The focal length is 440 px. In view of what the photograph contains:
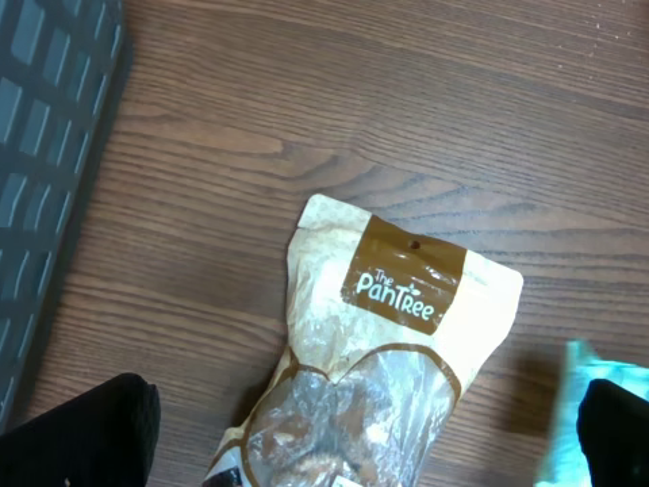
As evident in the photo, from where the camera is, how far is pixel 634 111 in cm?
31.1

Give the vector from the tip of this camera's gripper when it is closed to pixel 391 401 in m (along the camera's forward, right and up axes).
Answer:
(0.174, 0.035, -0.064)

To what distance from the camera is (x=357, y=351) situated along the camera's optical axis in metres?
0.272

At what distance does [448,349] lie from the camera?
0.277 metres

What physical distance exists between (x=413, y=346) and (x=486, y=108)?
0.180m

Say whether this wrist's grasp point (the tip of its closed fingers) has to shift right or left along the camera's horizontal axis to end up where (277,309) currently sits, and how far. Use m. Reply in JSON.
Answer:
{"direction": "left", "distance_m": 0.038}

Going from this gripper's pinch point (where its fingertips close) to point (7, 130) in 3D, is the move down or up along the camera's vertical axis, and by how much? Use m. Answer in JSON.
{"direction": "up", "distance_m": 0.082}

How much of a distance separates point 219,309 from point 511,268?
0.679 ft

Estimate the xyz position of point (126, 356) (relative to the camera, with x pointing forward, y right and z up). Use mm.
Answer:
(306, -132, -76)

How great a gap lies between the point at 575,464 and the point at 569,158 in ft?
0.678

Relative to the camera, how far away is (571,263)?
30.5 cm

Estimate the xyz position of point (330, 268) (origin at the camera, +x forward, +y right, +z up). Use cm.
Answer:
(27.7, 0.4, -1.6)

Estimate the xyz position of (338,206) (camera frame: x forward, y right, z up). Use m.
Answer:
(0.300, 0.010, 0.025)

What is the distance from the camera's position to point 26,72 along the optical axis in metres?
0.202

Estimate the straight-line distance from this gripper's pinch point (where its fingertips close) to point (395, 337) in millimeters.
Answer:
184

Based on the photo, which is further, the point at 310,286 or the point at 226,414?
the point at 226,414

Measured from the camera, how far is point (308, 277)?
27.8cm

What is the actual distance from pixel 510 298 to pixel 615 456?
21.0 centimetres

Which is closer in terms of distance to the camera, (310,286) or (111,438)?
(111,438)

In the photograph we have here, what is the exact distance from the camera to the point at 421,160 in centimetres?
31.2

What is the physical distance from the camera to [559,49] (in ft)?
1.035

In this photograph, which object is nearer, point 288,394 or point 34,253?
point 34,253

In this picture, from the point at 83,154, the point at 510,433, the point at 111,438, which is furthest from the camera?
the point at 510,433

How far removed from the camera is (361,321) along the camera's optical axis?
274mm

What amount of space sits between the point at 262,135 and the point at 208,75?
0.058m

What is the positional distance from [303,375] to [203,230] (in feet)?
0.395

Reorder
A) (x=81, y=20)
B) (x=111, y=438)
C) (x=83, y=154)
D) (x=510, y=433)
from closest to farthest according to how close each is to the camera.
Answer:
(x=111, y=438) → (x=81, y=20) → (x=83, y=154) → (x=510, y=433)
